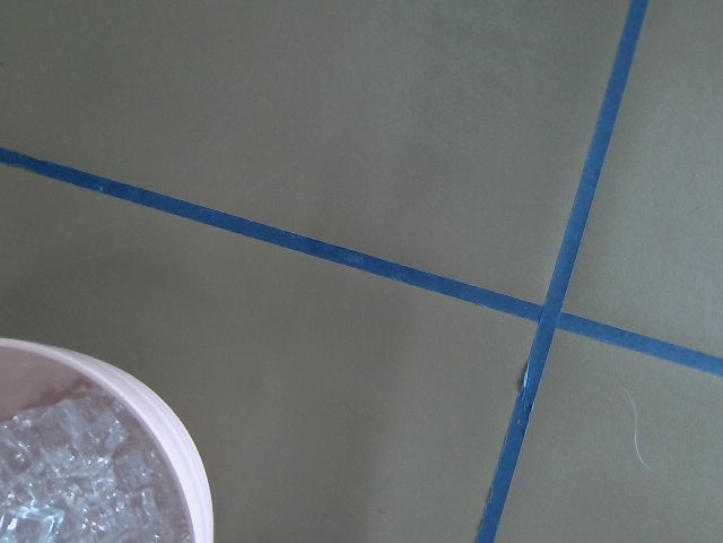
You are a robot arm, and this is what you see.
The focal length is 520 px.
1. Compute the depth of the point at (348, 292) in camera coordinates. Measure in centimetres.
32.0
2. Compute the depth of the point at (597, 438) in camera coordinates. Measure in centimetres.
30.6
3. Compute the depth of the point at (270, 524) in camera coordinates. Measure in centimetres.
31.5
4. Compute the depth of the point at (160, 186) in camera coordinates. Measure in centimetres.
33.0
